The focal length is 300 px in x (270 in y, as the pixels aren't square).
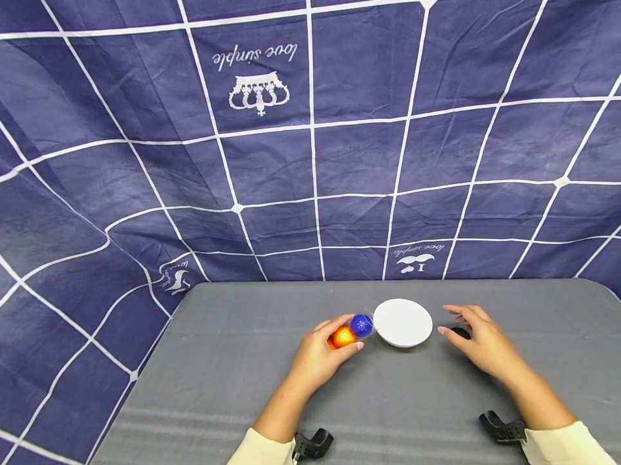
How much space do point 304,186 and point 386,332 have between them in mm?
348

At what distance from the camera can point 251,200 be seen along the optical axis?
1.869ft

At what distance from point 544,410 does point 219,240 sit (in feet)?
2.083

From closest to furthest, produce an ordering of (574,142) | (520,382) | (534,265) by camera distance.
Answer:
(520,382), (574,142), (534,265)

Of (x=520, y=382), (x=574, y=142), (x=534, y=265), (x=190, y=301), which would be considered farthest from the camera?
(x=190, y=301)

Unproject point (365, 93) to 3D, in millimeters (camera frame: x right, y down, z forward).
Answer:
(81, -229, 437)

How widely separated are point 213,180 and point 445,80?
0.408 m

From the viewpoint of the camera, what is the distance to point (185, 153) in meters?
0.485

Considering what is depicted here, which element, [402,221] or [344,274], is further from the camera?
[344,274]

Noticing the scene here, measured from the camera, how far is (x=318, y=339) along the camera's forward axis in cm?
48.3

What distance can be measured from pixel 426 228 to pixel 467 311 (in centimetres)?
20.7

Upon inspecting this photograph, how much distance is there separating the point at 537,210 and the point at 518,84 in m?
0.276

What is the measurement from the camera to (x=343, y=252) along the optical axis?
2.266 ft

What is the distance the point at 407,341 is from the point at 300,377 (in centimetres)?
22.6

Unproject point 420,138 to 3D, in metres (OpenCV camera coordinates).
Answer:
(0.183, -0.173, 0.482)

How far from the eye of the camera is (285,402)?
1.406 ft

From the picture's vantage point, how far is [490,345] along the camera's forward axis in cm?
43.8

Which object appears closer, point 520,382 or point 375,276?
point 520,382

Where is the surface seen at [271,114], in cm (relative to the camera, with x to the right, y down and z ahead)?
(-5.9, -20.2, 46.1)

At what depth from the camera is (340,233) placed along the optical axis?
2.127ft

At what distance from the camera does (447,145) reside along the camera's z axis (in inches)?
19.74

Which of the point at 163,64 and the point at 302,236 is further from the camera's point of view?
the point at 302,236

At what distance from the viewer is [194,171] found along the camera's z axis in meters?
0.511
